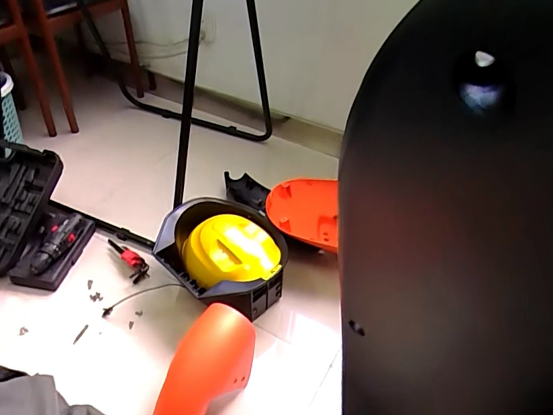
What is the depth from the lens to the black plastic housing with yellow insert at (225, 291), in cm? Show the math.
Opposite edges: (157, 234), (283, 281)
True size across the line of sight ≈ 31.8 cm
Size in pixels = √((283 − 157)² + (281 − 234)²) = 134 px
Focal length ≈ 430 px
Depth = focal length × true size ÷ size in pixels = 430 × 31.8 ÷ 134 = 102.0 cm
